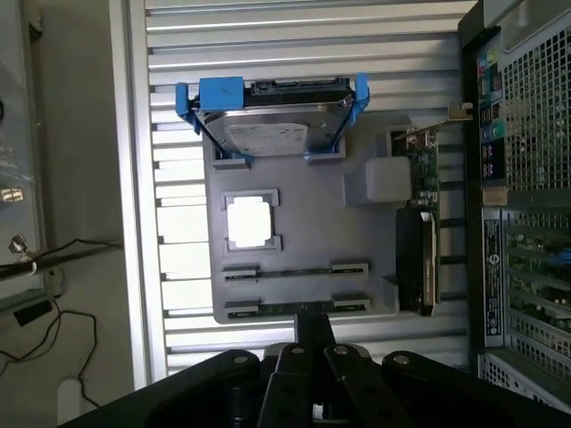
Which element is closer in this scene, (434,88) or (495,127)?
(495,127)

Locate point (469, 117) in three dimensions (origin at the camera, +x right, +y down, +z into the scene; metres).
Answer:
(0.131, -0.071, 0.246)

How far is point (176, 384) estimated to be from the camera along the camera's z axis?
0.09 metres

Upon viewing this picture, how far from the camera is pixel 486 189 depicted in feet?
1.13

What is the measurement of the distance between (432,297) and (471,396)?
8.93 inches

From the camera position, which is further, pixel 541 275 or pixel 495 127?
pixel 495 127

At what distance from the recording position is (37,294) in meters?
1.06

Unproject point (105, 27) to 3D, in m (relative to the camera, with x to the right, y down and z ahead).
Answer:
(-0.615, -0.656, 1.191)

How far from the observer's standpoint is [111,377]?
1228mm

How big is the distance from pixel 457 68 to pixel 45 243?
4.055ft

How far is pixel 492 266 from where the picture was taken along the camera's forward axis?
35.5 centimetres

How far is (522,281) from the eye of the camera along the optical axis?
0.32 metres

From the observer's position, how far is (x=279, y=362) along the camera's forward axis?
100mm

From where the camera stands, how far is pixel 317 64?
1.220 feet

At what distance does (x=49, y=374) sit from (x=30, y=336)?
5.99 inches

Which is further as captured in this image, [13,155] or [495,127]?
[13,155]

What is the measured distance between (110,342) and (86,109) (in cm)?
81.8
